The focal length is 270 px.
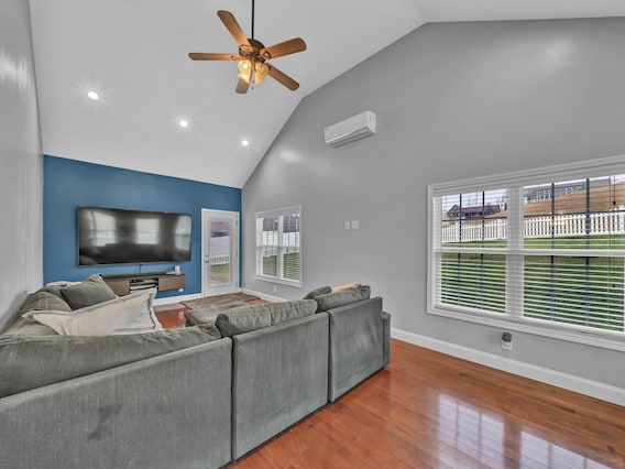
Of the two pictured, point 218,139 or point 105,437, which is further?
point 218,139

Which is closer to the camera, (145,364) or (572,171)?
(145,364)

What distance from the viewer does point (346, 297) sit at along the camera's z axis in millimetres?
2397

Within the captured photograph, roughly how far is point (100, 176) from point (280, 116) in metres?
3.29

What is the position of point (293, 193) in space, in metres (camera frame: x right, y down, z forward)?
(-0.36, -0.77, 5.04)

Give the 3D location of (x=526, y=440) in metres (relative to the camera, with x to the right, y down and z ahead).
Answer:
(1.41, 1.36, 1.74)

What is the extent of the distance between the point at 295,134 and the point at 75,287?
391 cm

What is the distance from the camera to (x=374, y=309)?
2.56m

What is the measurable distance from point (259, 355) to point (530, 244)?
2.65 metres

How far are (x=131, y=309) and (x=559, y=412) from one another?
123 inches

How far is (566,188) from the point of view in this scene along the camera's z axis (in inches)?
92.8

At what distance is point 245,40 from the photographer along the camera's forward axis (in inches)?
95.9

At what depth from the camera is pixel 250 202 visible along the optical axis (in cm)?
617

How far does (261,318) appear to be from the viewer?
1760 mm

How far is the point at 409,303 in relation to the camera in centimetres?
334

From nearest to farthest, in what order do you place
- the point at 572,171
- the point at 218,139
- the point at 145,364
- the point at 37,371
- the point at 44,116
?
1. the point at 37,371
2. the point at 145,364
3. the point at 572,171
4. the point at 44,116
5. the point at 218,139

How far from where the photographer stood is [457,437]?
1.78 meters

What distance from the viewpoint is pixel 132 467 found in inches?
47.0

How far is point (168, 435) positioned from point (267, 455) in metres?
0.66

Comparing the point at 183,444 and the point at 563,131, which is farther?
the point at 563,131

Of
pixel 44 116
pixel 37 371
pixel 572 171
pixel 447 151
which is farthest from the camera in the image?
pixel 44 116

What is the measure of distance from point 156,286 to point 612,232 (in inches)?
241

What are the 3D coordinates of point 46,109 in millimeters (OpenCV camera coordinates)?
(-3591, -1689, 3695)
